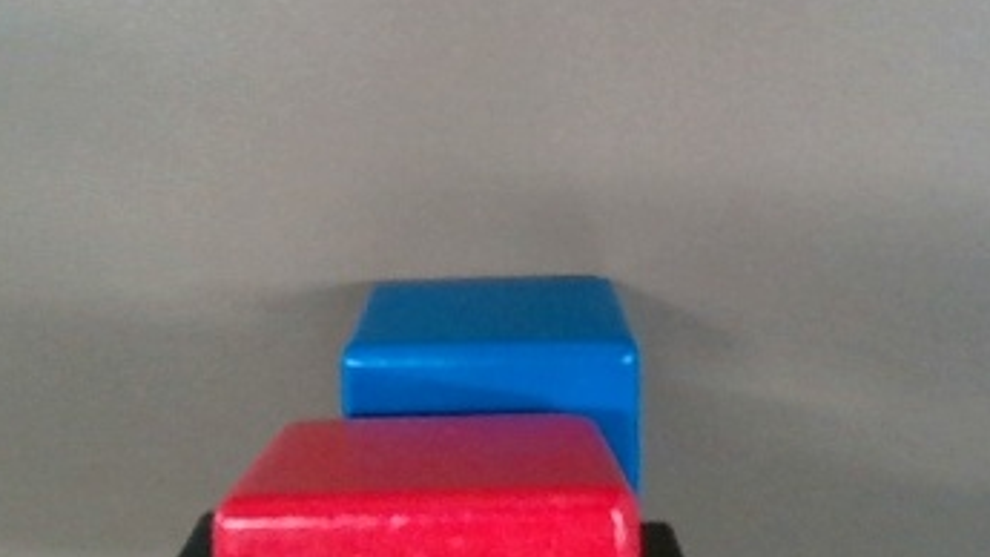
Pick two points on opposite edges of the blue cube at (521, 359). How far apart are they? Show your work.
Physical size ≈ 5.3 cm
Edge pixels: (359, 317), (640, 390)
Size in the image = sqrt((640 - 359)^2 + (390 - 317)^2) = 290 px
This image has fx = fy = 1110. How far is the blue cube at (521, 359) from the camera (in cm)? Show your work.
Distance from the camera = focal length * physical size / size in the image = 1110 * 5.3 / 290 = 20.3 cm
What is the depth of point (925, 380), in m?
0.235
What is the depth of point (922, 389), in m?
0.235
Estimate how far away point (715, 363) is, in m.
0.233
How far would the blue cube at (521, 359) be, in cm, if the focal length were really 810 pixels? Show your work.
Distance from the camera = focal length * physical size / size in the image = 810 * 5.3 / 290 = 14.8 cm
